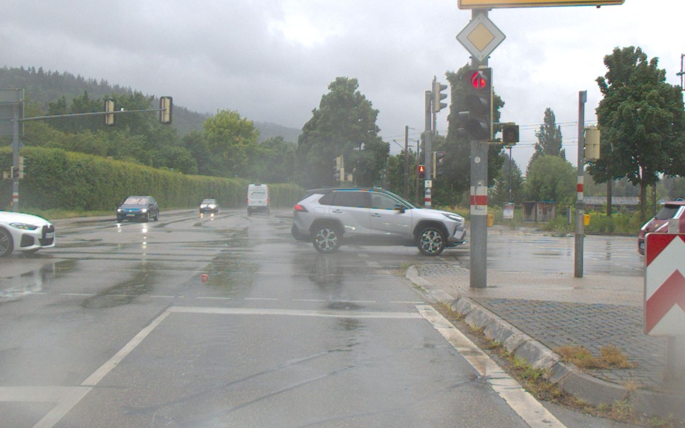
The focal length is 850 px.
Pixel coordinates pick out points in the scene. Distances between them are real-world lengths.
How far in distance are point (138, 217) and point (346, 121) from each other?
18369mm

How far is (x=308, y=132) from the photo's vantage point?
70.2 meters

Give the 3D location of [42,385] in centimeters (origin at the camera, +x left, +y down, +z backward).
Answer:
(240, 131, -674)

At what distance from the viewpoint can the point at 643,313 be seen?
262 inches

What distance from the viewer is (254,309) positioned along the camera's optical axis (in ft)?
36.6

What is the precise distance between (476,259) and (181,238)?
77.7ft

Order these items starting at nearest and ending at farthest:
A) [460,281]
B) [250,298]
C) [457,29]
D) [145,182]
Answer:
[250,298], [457,29], [460,281], [145,182]

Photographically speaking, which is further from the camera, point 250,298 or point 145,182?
point 145,182

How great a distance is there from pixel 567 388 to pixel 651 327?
78 cm

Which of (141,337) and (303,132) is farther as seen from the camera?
(303,132)

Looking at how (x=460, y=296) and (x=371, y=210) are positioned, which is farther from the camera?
(x=371, y=210)

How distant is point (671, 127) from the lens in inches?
1757

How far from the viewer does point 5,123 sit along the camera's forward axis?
43859 millimetres

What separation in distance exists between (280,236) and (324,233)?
1143 millimetres

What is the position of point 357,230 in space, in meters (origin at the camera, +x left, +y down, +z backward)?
(-0.39, 0.41, -21.95)

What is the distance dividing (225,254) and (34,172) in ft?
117

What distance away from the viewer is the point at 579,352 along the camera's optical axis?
6992 mm

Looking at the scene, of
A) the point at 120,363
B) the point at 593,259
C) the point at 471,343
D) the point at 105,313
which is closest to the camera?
the point at 593,259

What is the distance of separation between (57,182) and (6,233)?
3720cm

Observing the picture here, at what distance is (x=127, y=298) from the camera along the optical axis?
40.4 ft

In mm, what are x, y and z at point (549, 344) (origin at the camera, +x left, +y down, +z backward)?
(-1663, 998, -6900)

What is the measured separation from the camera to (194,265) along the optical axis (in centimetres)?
1837

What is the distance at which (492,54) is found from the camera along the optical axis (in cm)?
1391
